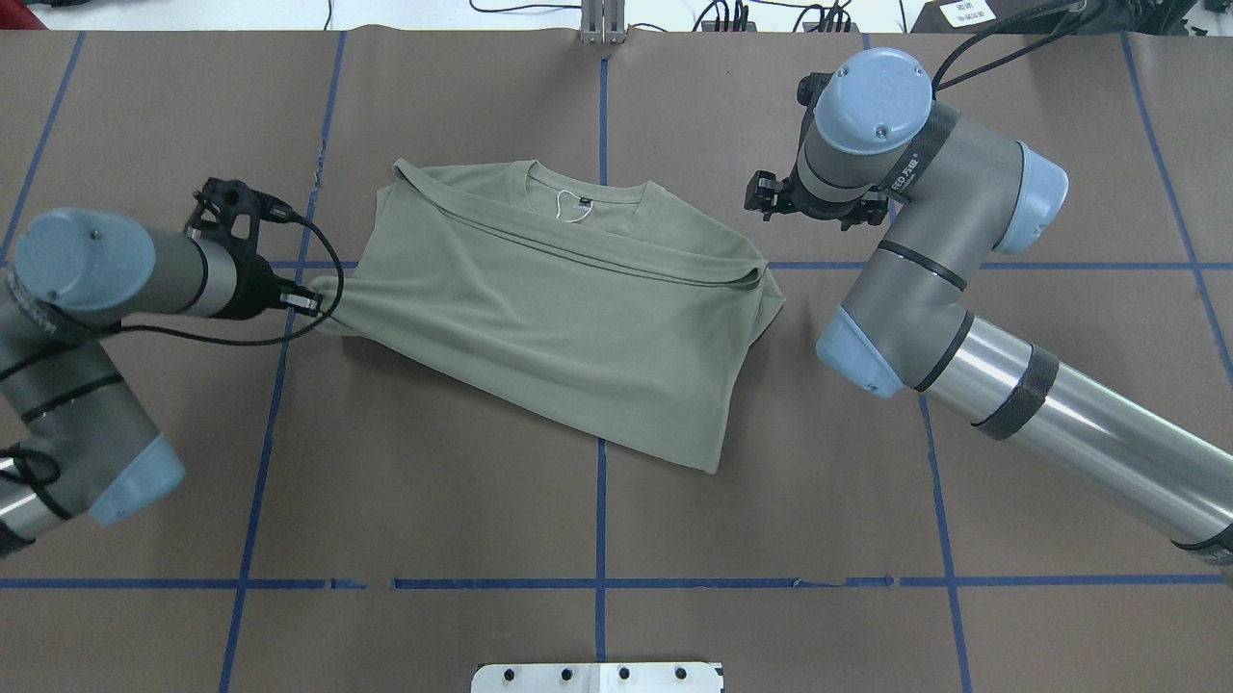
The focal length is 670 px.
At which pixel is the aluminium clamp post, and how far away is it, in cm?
(602, 20), 99.0 cm
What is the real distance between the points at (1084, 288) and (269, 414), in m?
1.06
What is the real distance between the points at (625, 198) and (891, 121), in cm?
47.9
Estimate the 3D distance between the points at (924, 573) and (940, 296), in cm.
39.5
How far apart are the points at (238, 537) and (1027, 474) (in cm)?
92.2
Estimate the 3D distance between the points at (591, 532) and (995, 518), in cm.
47.2
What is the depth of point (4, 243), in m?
0.90
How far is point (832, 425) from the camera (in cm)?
82.6
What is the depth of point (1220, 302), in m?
0.89
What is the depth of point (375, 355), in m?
0.85
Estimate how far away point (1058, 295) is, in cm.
89.3
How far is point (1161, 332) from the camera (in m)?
0.87
